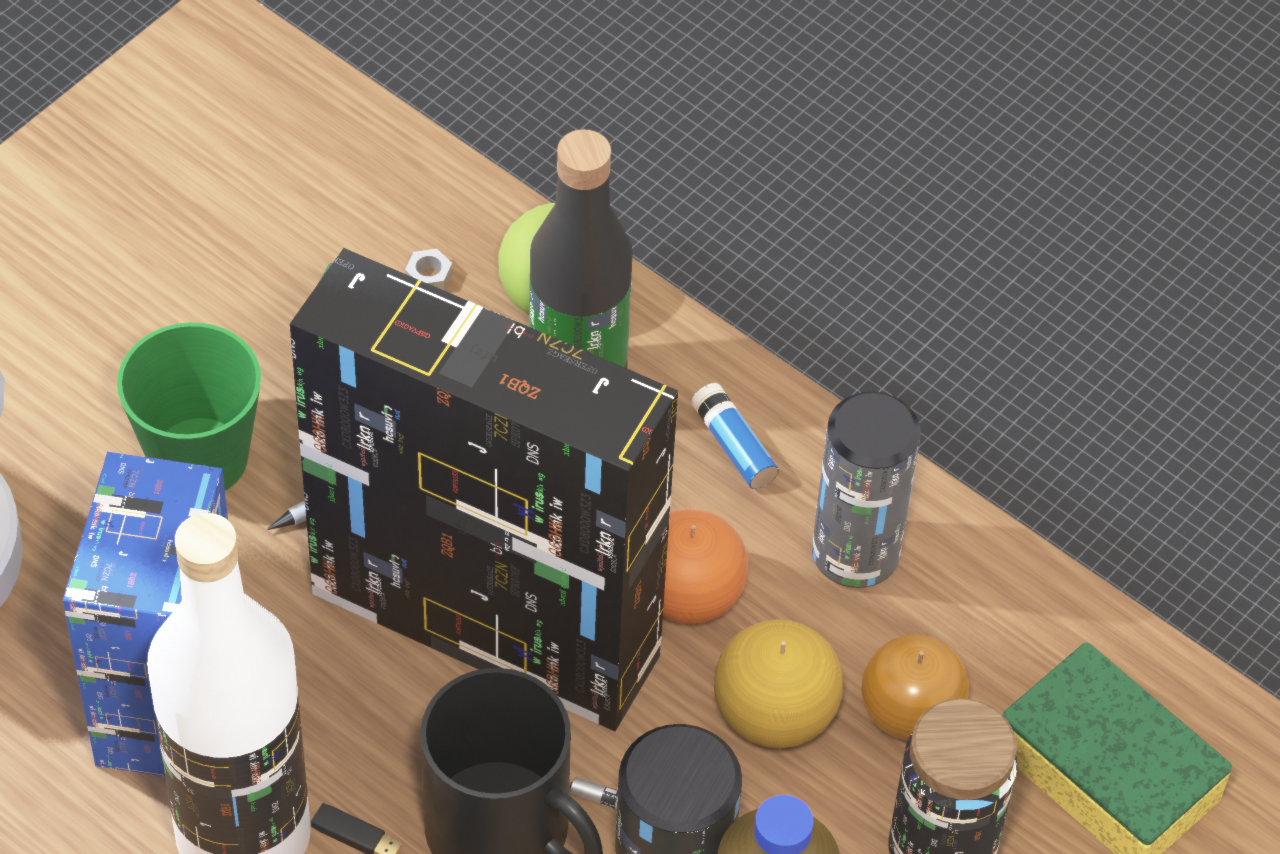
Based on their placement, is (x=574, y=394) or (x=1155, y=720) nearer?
(x=574, y=394)

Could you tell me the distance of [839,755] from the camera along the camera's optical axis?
201.6cm

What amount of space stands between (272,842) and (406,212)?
1.587ft

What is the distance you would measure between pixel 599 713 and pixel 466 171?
0.419 metres

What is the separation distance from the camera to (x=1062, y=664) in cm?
201.0

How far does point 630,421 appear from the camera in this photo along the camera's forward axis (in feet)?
5.963

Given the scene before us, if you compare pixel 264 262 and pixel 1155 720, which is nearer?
pixel 1155 720

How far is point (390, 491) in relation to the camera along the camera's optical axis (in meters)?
1.932

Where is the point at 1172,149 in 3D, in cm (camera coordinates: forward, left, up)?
(317.1, -48.2, 25.1)

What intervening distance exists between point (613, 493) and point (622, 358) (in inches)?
11.56

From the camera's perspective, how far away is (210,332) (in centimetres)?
207.9

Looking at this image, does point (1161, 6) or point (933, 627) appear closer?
point (933, 627)

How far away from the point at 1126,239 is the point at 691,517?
1.169m

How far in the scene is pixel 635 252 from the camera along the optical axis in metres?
3.084

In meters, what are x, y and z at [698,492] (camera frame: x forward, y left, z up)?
(2.117, -0.035, -0.040)

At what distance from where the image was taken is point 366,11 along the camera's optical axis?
3.236 m

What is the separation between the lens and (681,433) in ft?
7.027
